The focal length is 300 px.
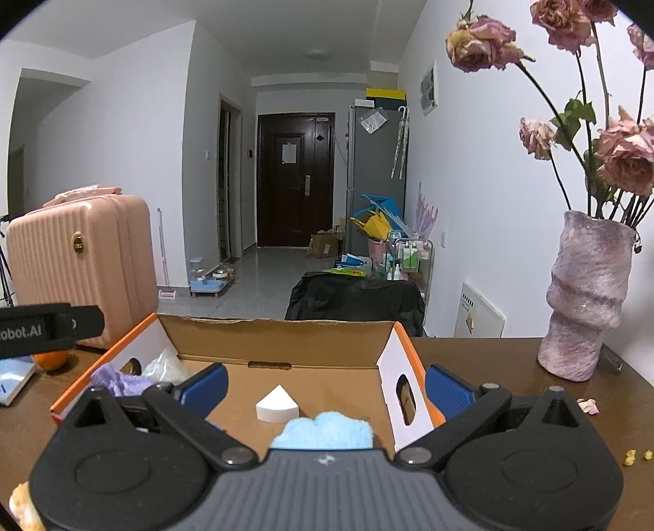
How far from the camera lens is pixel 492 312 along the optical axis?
1017 mm

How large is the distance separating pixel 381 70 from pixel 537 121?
11.313ft

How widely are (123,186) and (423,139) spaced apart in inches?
106.43

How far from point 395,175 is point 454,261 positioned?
1.52 metres

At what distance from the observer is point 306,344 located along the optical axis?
1.261 ft

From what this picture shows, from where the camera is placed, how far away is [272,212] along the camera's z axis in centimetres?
460.3

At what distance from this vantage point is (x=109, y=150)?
216.7cm

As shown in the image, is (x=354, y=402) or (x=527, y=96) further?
(x=527, y=96)

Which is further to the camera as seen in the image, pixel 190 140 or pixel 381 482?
pixel 190 140

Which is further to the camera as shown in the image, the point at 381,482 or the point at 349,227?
the point at 349,227

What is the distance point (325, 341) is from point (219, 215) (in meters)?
3.44

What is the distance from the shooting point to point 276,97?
3.92 m

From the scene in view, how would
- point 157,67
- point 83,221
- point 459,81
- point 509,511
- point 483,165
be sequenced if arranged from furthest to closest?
point 157,67
point 459,81
point 483,165
point 83,221
point 509,511

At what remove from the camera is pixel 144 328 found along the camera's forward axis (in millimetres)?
338

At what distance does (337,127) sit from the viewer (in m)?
4.11

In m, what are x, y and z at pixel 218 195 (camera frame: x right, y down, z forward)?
(-1.260, -1.139, 3.205)

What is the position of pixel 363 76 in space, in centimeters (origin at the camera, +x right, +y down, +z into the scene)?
(51.3, -311.9, 350.3)

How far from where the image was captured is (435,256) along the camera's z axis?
181.8 centimetres

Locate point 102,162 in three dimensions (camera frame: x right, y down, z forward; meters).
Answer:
(-2.259, -1.323, 2.208)

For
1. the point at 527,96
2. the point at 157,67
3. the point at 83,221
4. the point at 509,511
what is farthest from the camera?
the point at 157,67

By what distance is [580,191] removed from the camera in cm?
52.4

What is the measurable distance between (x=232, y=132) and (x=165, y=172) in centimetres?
160.5

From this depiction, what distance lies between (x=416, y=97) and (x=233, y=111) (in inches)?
95.24
